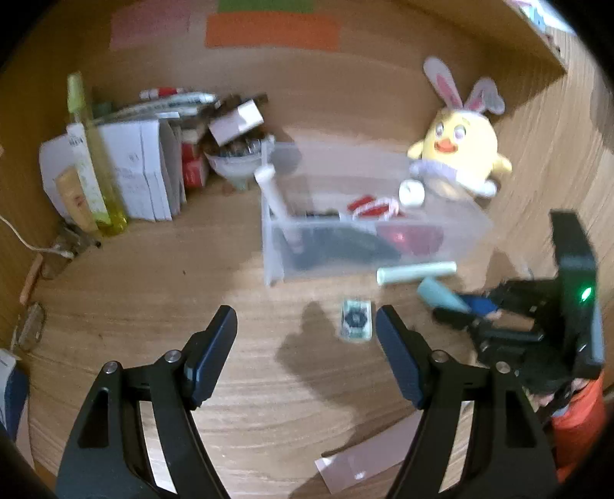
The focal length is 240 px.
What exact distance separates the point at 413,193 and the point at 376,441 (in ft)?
1.045

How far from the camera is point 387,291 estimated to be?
9.01 inches

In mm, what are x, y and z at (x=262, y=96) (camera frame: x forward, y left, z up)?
(292, 66, 223)

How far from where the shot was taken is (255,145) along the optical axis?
30.7 centimetres

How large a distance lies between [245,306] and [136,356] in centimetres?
11.2

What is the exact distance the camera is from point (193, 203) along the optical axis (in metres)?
0.299

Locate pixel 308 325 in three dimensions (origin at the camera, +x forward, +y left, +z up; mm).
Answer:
(194, -1, -65)

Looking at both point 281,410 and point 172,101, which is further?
point 172,101

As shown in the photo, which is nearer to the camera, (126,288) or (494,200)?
(126,288)

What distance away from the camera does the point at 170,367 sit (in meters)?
0.063

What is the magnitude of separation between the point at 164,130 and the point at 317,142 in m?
0.272

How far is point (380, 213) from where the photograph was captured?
301 millimetres

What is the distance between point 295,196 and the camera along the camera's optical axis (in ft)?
1.075

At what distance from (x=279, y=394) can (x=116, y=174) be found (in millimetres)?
299

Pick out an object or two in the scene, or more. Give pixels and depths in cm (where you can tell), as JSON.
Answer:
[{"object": "white-capped tube", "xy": [274, 192], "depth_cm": 16.2}, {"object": "clear plastic bin", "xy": [368, 238]}, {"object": "green spray bottle", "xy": [90, 154]}, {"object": "yellow bunny-eared plush", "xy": [457, 154], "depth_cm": 30.8}]

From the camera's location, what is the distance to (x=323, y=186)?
1.083 feet

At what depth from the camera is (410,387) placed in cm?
6.6

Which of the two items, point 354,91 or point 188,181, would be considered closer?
point 188,181
